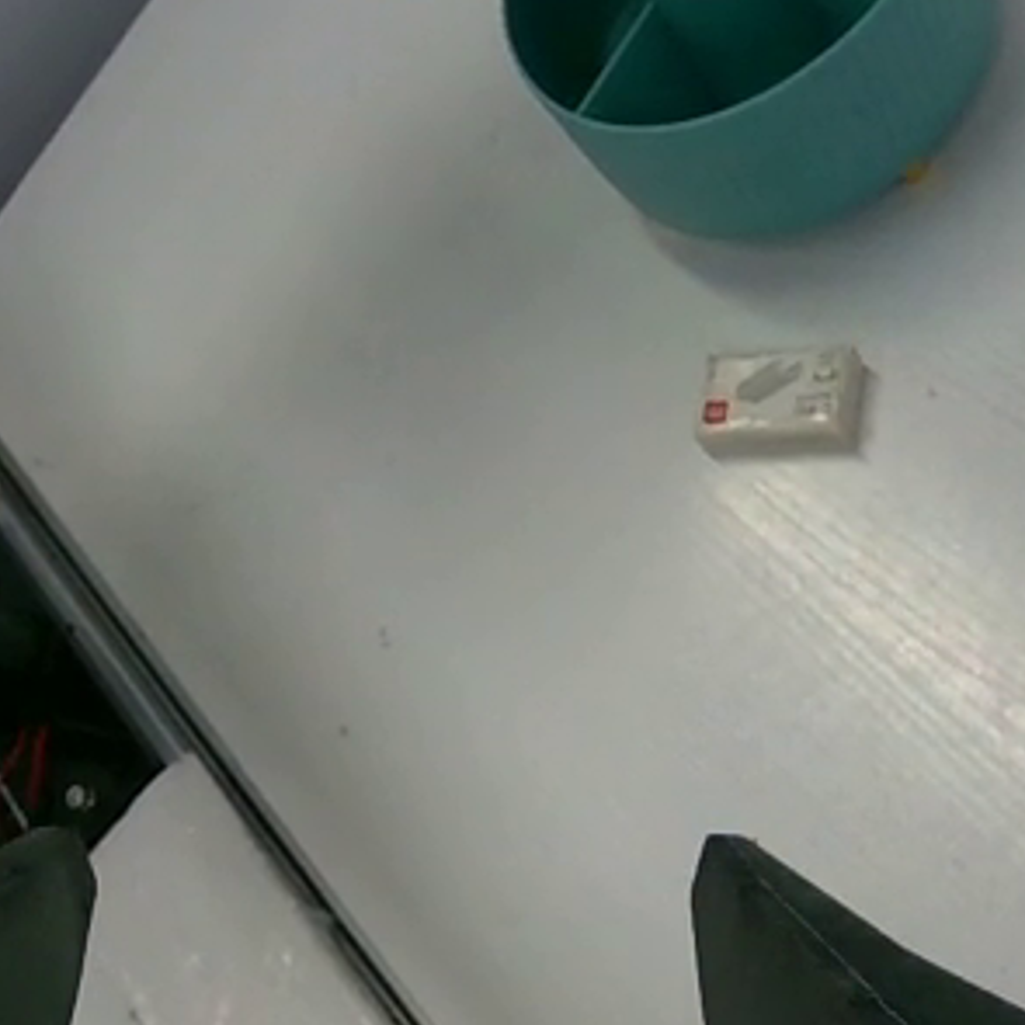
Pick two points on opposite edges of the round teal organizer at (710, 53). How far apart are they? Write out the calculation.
Real size ~ 15.7 cm
Edges: (515, 52), (991, 52)
Size in the image = 991 - 515 = 476 px
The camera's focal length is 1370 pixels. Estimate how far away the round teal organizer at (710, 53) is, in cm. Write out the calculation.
Distance from the camera = focal length * real size / size in the image = 1370 * 15.7 / 476 = 45.2 cm
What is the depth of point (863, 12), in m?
0.413
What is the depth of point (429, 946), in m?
0.508
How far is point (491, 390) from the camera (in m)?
0.549
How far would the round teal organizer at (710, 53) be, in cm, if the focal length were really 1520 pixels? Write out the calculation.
Distance from the camera = focal length * real size / size in the image = 1520 * 15.7 / 476 = 50.1 cm
